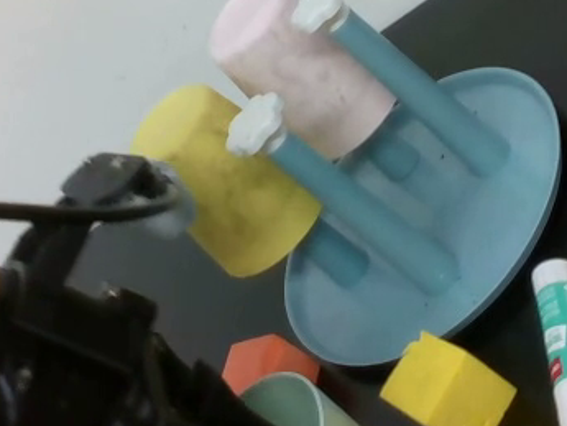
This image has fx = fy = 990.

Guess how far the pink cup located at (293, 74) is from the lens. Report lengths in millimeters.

404

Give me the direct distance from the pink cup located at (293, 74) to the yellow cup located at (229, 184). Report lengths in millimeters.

52

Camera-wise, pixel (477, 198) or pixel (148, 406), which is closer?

pixel (148, 406)

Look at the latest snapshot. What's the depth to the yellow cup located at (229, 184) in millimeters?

401

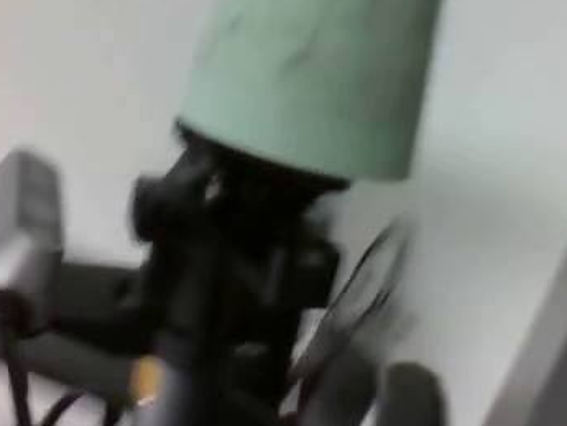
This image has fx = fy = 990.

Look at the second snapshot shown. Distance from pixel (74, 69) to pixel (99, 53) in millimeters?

30

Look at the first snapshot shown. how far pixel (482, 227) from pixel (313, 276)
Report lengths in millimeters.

97

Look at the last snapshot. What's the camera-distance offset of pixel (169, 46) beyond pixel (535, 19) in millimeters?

135

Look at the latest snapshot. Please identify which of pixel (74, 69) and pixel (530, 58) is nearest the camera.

pixel (530, 58)

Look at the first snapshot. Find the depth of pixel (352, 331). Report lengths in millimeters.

438

